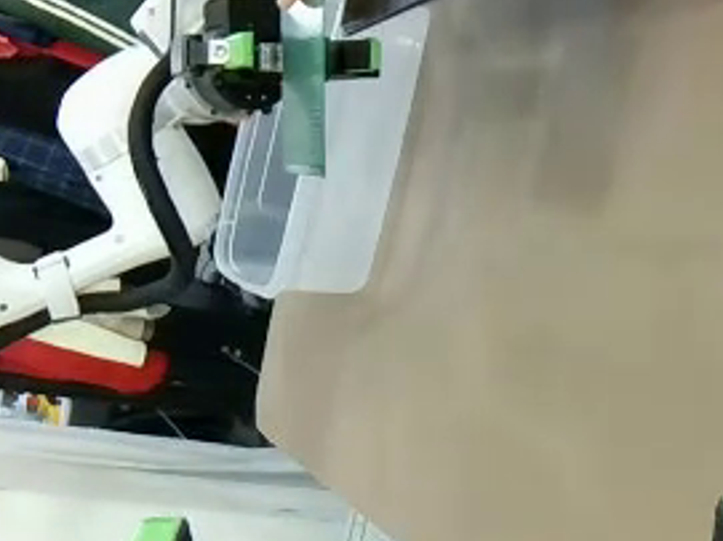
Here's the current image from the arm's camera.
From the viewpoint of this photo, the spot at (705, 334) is 53 cm away.
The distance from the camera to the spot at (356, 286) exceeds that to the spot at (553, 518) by 29 cm.
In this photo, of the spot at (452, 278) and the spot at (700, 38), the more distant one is the spot at (452, 278).
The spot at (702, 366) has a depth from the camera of 53 cm.
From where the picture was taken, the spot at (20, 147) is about 187 cm away.
